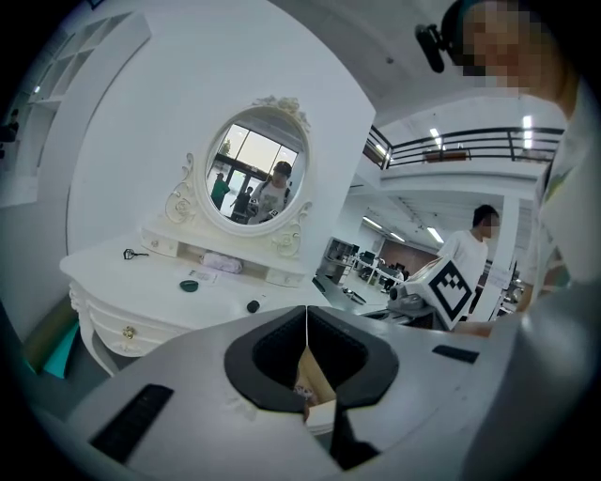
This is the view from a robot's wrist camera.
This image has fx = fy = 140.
The photo places pixel 362,188 at a depth of 323 cm.
For pixel 350,125 versus pixel 178,301, the deeper object is pixel 350,125.
A straight line from pixel 350,125 to pixel 251,194 would be 73 cm long.
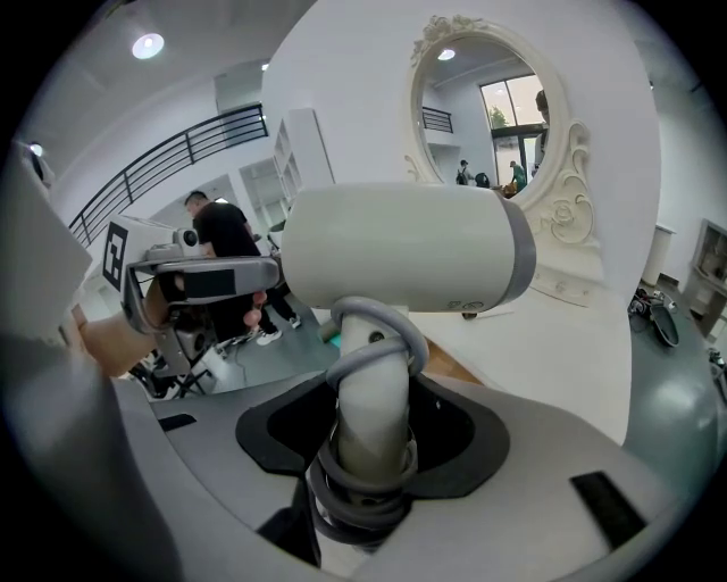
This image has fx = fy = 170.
The photo places pixel 335,441 at a depth of 7 cm.
A straight line from pixel 454,230 to pixel 397,407 would be 8 cm long.
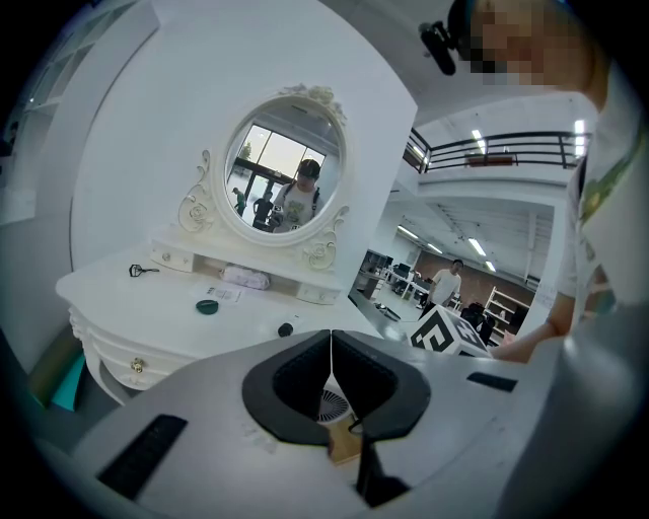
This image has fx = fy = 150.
The photo places pixel 442,200 at a depth of 235 cm.
A straight line from pixel 205,336 to pixel 227,129 would be 66 cm long.
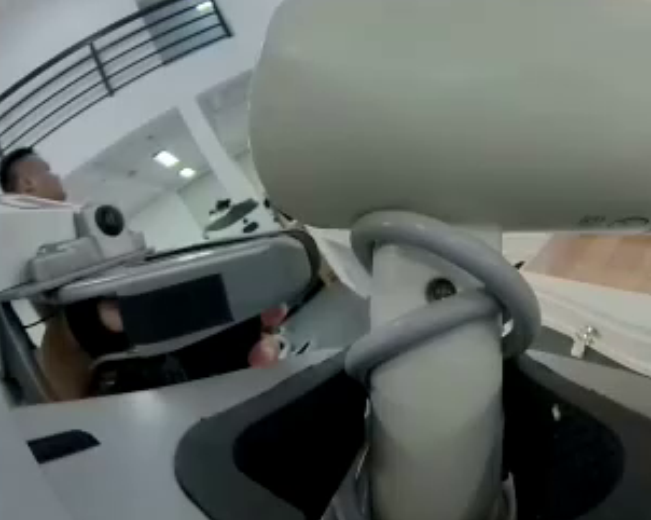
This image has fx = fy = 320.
The photo places pixel 570,178 at a depth of 6 cm.
A straight line from pixel 154,80 to pixel 539,59 would be 434 cm long.
